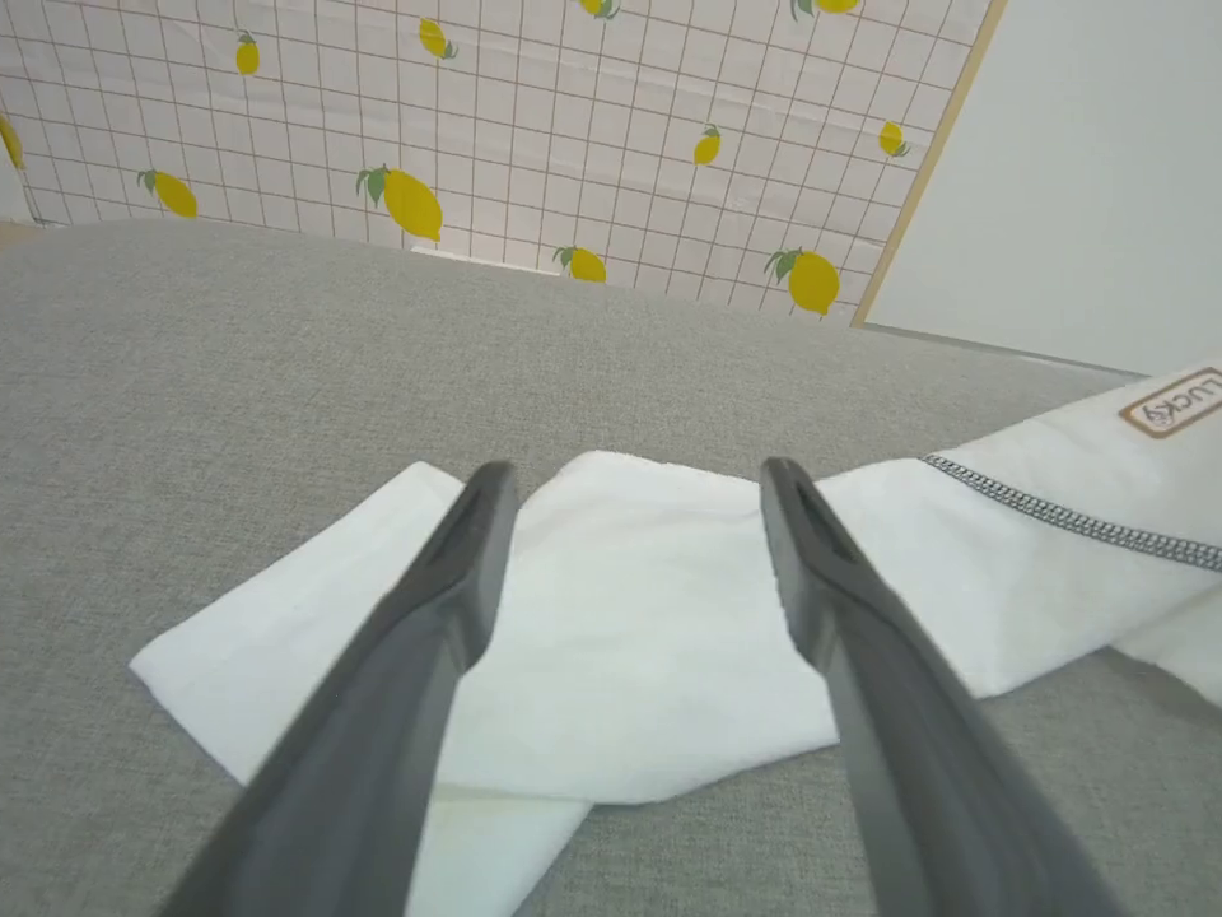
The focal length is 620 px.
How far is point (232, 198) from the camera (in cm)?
88.5
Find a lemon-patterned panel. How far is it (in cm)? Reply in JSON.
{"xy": [463, 113], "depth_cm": 80.9}
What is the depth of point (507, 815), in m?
0.164
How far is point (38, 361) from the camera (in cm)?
27.4
